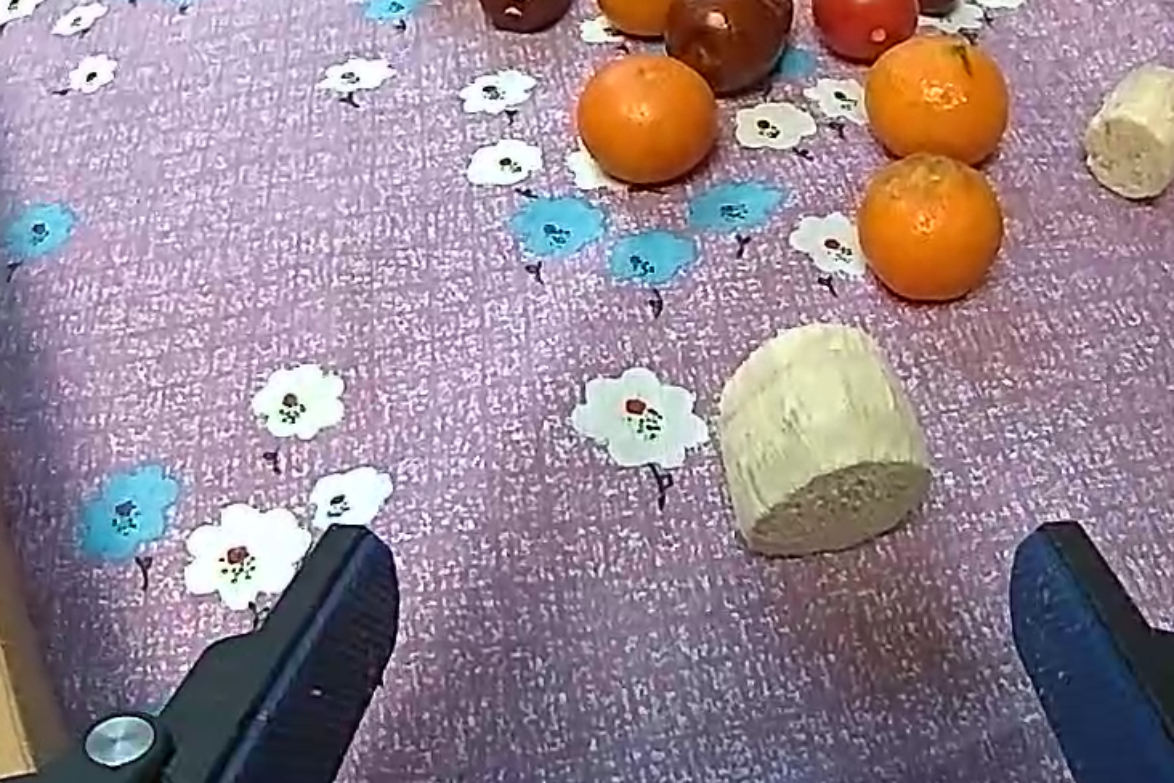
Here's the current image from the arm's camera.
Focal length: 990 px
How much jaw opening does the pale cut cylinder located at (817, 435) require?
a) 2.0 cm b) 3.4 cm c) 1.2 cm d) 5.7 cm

b

